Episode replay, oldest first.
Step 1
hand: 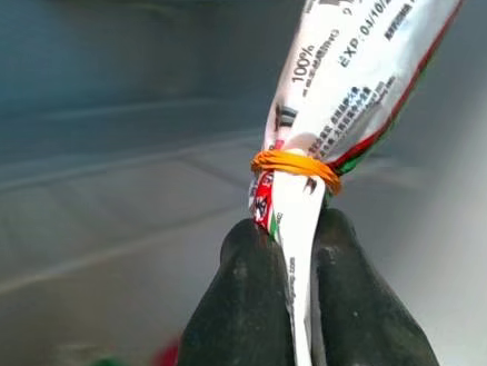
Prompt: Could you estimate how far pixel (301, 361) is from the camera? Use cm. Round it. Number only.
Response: 7

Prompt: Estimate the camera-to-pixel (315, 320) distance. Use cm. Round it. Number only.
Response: 7

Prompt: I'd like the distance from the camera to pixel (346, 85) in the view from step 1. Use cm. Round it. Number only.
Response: 8

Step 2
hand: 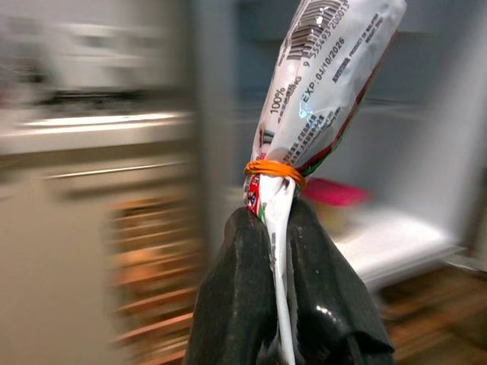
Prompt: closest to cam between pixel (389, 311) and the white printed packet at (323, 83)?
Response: white printed packet at (323, 83)

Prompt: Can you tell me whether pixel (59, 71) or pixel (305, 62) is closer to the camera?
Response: pixel (305, 62)

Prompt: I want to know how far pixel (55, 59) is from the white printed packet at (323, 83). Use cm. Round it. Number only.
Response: 98

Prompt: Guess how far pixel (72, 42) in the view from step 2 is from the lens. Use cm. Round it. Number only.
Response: 84

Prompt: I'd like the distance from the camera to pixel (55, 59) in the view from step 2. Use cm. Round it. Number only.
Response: 84

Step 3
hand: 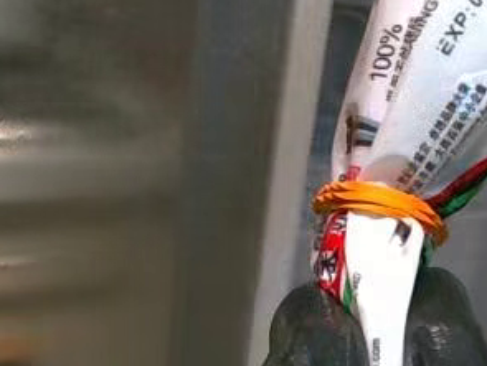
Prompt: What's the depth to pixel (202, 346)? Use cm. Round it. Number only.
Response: 16

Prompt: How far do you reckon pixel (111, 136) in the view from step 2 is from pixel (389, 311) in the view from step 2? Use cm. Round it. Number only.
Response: 55

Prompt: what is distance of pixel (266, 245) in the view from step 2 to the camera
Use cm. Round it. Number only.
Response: 7

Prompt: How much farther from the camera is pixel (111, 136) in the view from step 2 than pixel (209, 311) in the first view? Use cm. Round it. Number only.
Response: 53

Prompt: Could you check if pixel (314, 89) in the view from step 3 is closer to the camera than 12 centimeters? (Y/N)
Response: N.

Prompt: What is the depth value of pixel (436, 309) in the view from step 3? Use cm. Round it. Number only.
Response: 7

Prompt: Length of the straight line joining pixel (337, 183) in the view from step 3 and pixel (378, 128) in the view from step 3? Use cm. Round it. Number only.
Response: 1

